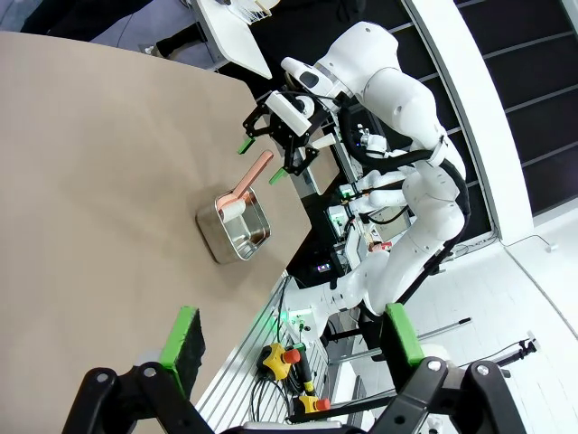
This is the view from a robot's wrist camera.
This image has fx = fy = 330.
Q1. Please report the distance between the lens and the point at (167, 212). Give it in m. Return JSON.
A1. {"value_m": 0.513}

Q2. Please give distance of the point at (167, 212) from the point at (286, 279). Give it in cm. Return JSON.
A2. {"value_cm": 72.6}

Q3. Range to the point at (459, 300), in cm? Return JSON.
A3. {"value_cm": 362.7}

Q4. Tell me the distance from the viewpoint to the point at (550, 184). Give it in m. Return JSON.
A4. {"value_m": 3.867}

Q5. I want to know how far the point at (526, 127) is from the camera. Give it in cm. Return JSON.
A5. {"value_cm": 371.7}

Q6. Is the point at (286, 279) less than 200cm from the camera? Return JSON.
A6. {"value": true}

